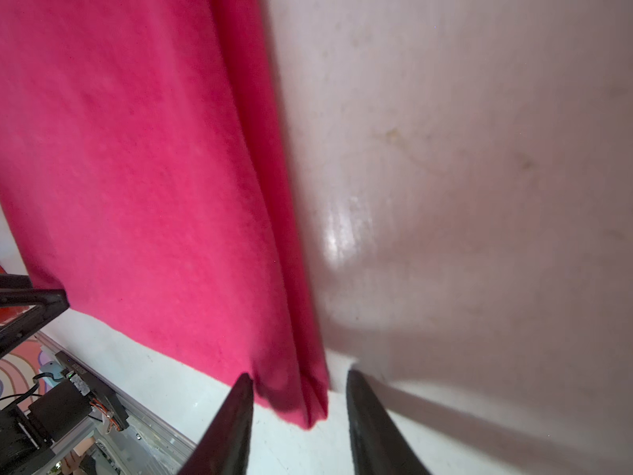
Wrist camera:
Question: distance camera pixel (557, 319)
(A) 2.9 centimeters (B) 5.7 centimeters
Answer: (B)

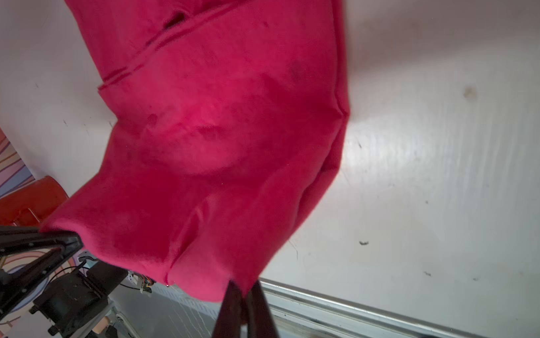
Question: distance camera pixel (282, 294)
(A) 17.4 centimeters (B) 28.2 centimeters (C) 45.9 centimeters (D) 10.7 centimeters
Answer: (B)

